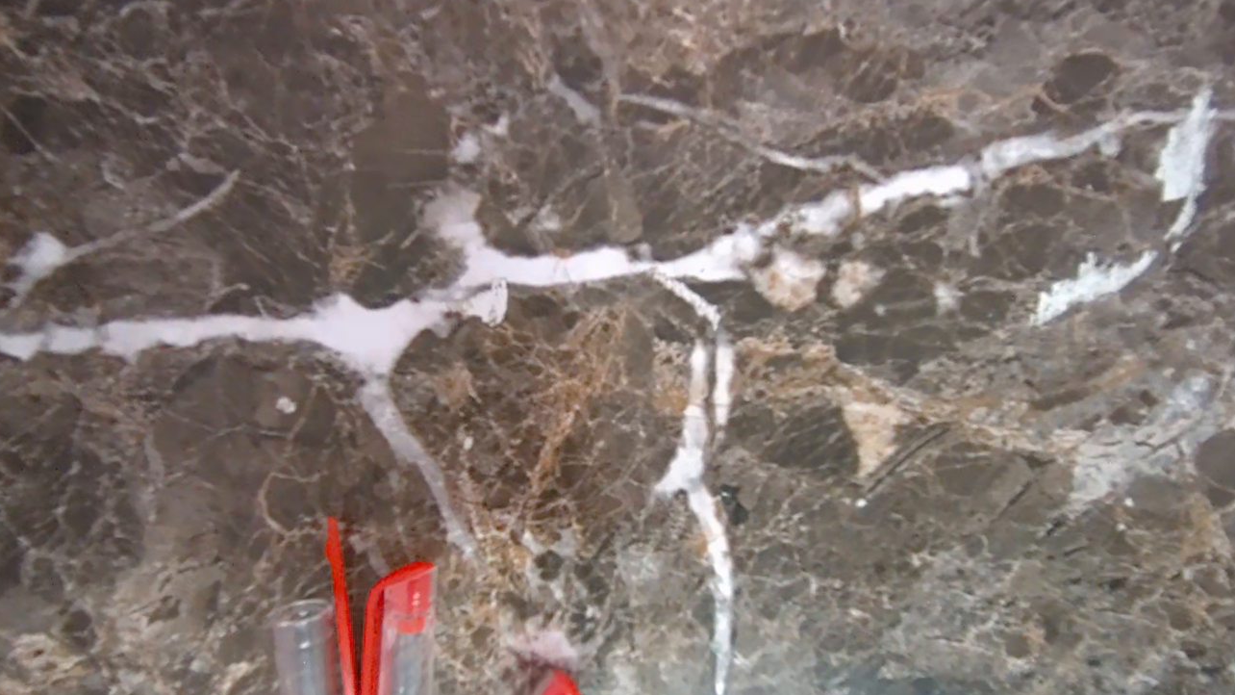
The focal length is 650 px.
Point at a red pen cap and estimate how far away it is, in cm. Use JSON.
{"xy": [398, 617], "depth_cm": 12.2}
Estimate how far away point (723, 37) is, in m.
0.125
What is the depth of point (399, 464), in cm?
12.7
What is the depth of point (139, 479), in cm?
12.3
